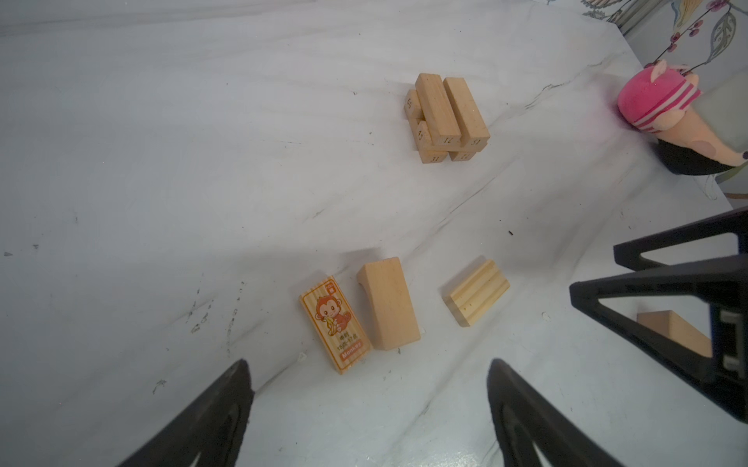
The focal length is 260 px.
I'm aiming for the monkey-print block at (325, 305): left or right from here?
left
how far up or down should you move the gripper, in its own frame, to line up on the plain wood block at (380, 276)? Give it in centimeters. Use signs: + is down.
3.2
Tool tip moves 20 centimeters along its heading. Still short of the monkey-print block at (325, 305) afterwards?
nope
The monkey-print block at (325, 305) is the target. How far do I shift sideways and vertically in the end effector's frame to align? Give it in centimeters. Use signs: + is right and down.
(-3.1, 4.8)
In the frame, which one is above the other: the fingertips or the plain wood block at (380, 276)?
the plain wood block at (380, 276)
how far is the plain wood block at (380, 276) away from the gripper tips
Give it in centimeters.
10.6
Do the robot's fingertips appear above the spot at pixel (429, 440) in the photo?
yep
